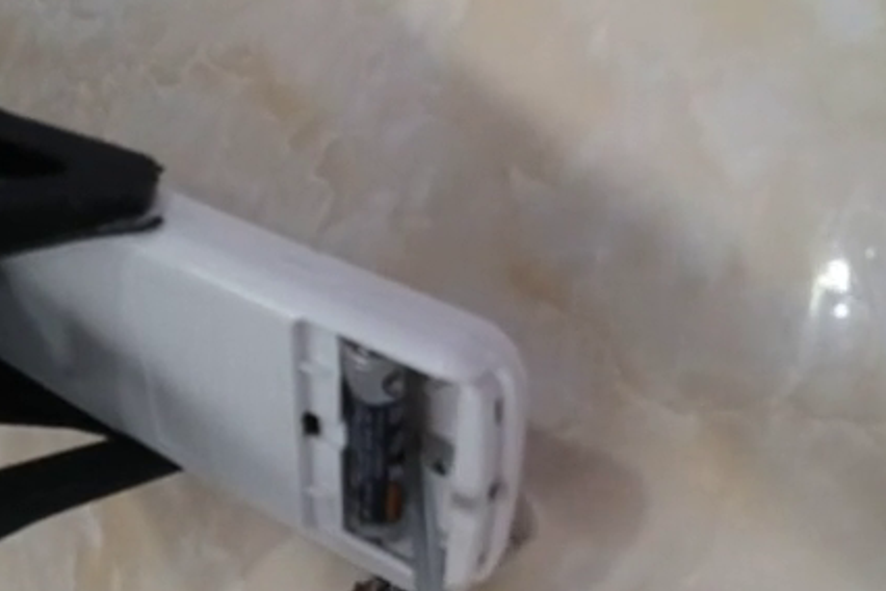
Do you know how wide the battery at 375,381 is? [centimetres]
1.0 cm.
